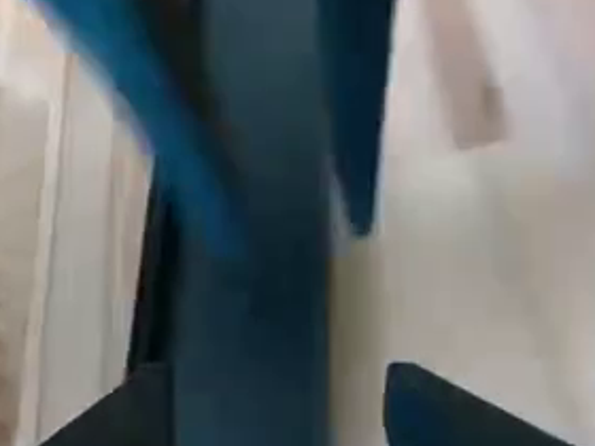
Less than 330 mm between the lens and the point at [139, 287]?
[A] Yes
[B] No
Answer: A
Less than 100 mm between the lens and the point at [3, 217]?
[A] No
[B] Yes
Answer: A
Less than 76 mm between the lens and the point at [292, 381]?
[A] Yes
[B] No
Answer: B
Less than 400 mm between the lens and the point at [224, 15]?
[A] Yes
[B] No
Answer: A
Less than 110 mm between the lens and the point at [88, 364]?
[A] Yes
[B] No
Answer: B
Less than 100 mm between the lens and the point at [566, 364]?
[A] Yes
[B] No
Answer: B
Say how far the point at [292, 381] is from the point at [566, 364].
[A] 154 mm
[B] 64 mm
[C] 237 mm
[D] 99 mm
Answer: B
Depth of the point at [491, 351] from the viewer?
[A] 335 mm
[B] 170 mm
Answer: B
